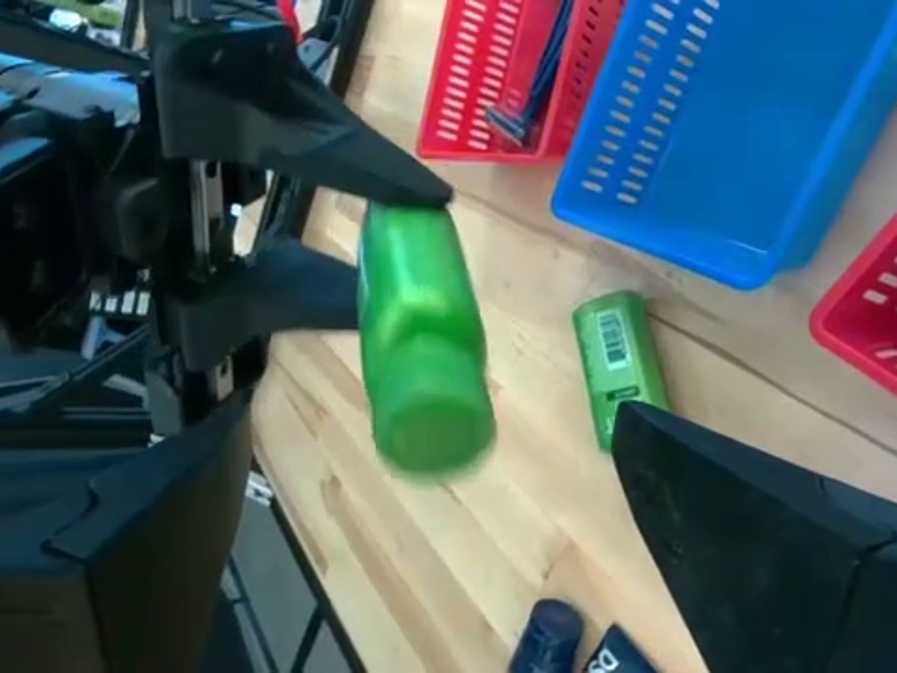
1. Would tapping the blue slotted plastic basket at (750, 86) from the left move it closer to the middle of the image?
no
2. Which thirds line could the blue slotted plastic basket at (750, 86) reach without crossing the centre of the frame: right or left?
right
